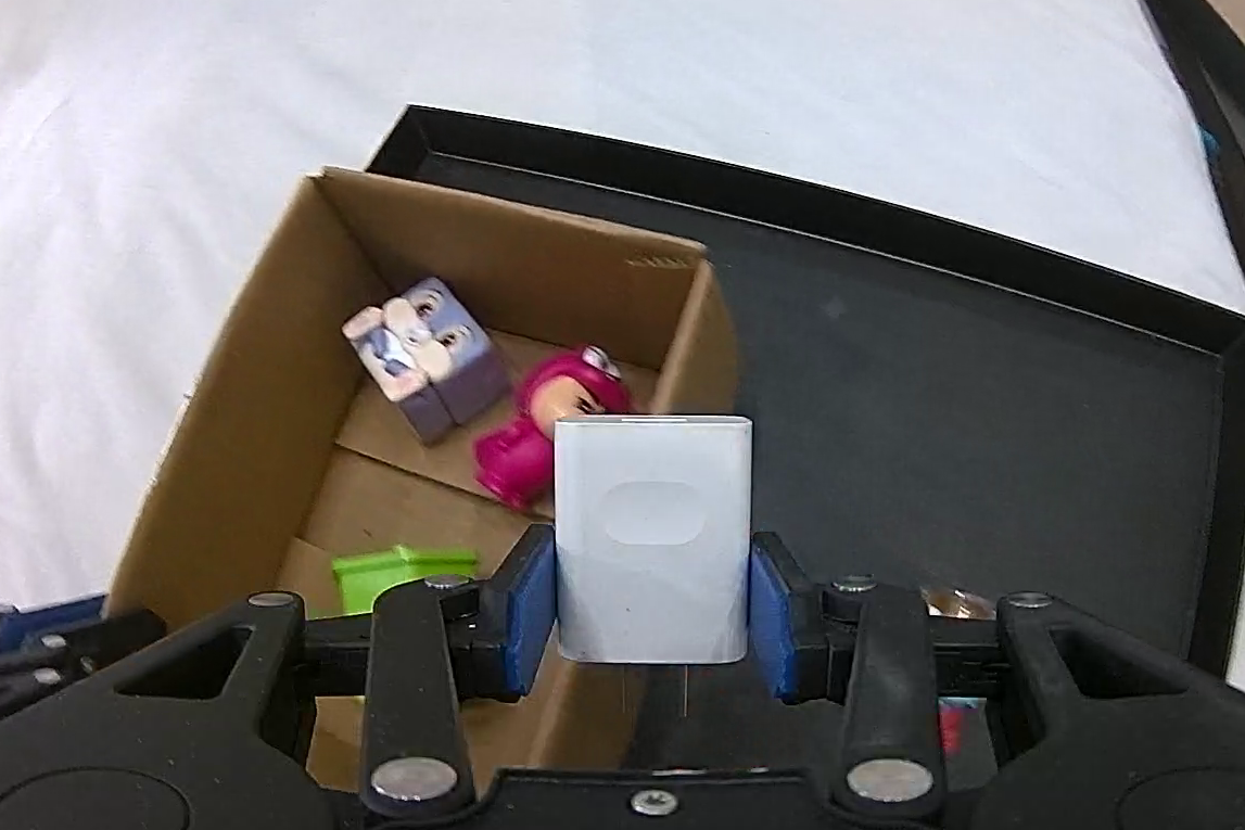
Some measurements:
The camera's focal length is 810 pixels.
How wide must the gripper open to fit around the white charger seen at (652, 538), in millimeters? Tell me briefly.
In reality, the white charger seen at (652, 538) is 31 mm wide.
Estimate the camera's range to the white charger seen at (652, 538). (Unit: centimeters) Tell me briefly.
The range from the camera to the white charger seen at (652, 538) is 12.7 cm.
